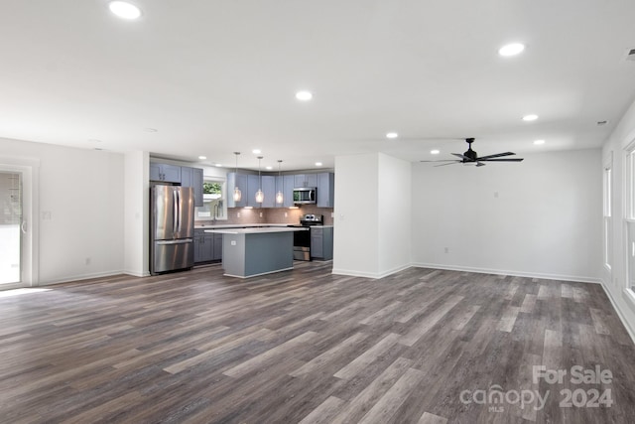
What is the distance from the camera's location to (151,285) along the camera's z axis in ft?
20.1

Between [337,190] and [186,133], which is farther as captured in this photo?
[337,190]

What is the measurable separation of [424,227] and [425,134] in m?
3.50

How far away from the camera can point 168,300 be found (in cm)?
510

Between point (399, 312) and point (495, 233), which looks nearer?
point (399, 312)

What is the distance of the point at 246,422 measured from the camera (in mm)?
2160

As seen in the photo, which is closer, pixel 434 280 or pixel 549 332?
pixel 549 332

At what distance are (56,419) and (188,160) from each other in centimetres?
684

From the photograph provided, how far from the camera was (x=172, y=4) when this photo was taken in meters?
1.99

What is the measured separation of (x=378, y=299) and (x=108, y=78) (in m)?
4.18

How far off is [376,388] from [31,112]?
4.78m

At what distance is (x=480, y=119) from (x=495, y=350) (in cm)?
267

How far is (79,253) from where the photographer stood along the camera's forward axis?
663 centimetres

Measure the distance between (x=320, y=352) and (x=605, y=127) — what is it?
4762 millimetres

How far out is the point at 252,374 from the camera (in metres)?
2.79

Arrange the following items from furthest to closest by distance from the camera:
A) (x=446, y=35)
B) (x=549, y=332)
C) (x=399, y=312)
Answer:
1. (x=399, y=312)
2. (x=549, y=332)
3. (x=446, y=35)

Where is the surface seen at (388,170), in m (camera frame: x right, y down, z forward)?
(1.43, -0.84, 7.22)

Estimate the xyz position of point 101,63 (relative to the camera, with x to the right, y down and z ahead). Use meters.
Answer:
(-1.69, -1.16, 2.80)

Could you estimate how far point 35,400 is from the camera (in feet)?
7.87

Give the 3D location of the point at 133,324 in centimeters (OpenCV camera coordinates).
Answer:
(-207, 126, 403)

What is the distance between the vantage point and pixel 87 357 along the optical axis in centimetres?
310

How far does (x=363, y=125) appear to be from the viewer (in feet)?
15.6

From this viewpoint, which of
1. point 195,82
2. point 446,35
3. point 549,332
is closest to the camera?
point 446,35
